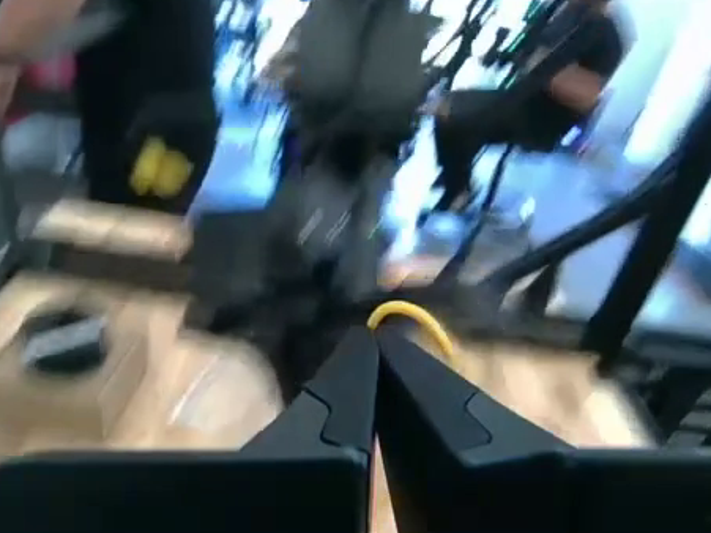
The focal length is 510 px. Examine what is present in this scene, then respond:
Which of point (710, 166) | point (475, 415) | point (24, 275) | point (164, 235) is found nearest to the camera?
point (475, 415)

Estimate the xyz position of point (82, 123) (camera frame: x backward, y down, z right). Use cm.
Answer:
(-97.1, -28.1, -53.7)

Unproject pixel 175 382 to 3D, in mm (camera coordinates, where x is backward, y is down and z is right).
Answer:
(-499, 115, -179)

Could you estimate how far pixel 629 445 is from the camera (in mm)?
545

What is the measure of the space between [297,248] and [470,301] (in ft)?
0.239

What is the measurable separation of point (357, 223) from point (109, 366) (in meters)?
0.300

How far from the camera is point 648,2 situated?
11.717ft

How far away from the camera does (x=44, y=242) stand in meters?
0.623

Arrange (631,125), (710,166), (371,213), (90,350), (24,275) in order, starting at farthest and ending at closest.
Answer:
(631,125) → (24,275) → (710,166) → (90,350) → (371,213)

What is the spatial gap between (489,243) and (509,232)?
16.9 cm

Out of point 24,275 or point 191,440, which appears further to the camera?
point 24,275

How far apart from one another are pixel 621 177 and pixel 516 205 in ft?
5.151

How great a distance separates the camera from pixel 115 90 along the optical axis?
95.5 centimetres

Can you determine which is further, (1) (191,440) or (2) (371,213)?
(1) (191,440)

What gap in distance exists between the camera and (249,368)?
53.2 cm

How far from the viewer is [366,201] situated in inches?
10.36

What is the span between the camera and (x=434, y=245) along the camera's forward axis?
2.605 metres

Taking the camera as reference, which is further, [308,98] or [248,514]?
[308,98]

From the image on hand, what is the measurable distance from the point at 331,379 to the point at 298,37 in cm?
17.2

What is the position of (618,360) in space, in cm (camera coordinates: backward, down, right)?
(-65.2, 11.7, 32.8)

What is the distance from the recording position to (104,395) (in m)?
0.412

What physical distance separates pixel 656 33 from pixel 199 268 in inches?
173.29

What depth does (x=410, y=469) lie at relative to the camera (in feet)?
0.250
